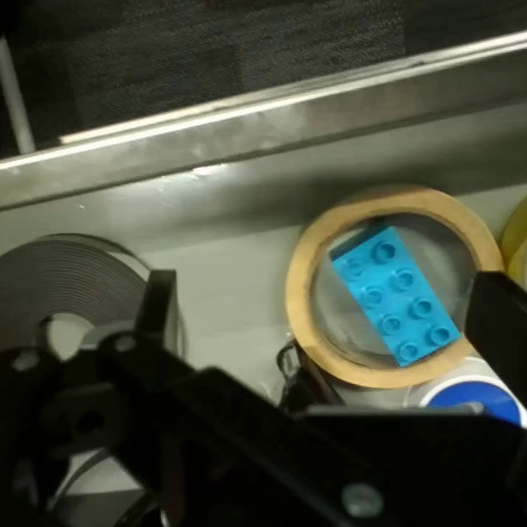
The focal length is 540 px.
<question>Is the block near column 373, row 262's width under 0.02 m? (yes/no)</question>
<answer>No</answer>
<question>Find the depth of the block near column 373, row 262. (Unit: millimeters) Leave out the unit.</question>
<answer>261</answer>
